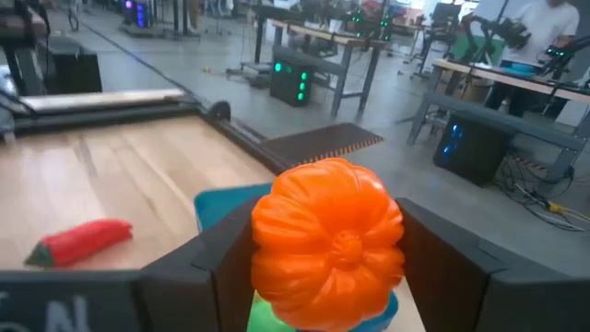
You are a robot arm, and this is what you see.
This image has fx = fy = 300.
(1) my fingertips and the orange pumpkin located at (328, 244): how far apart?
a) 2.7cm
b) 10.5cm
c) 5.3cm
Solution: a) 2.7cm
